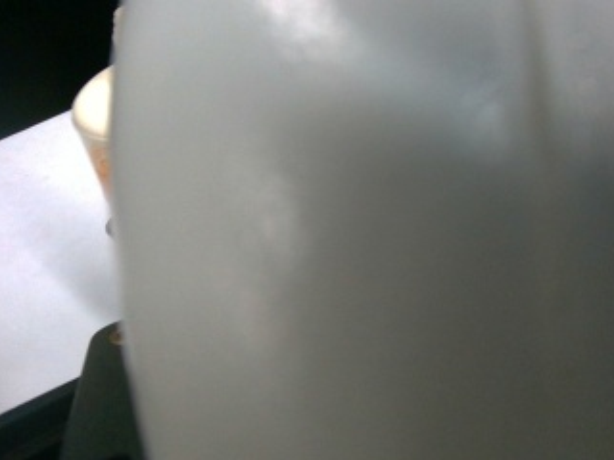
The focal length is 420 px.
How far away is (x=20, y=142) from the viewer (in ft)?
1.517

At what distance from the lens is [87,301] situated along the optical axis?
341 mm

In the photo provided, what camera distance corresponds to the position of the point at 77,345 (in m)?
0.317

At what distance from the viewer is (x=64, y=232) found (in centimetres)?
38.6

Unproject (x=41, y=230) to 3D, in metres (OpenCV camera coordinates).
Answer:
(-0.239, 0.001, 0.386)

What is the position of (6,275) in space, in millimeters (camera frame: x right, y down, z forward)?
(-248, 37, 355)

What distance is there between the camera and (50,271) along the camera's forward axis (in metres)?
0.359

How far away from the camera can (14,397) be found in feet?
0.958

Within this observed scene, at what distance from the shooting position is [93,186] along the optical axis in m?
0.425

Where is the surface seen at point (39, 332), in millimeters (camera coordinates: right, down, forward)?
(-202, 78, 323)

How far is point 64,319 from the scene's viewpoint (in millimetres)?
330

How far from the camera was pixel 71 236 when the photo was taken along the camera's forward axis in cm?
38.3
